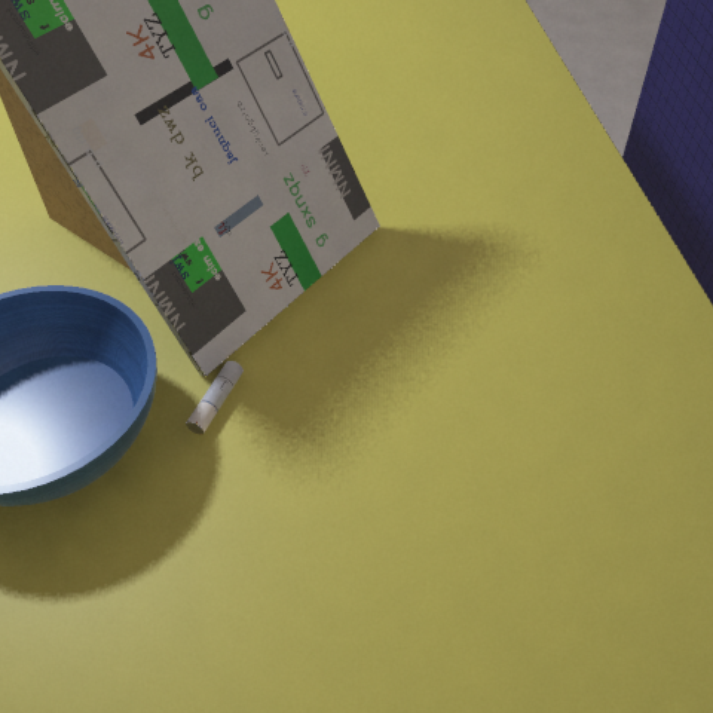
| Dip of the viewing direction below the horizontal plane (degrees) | 51 |
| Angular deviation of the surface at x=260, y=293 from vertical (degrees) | 31 |
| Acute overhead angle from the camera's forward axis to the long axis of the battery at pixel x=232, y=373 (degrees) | 24 |
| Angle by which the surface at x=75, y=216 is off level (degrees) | 90 |
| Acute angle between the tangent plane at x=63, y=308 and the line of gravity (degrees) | 17 |
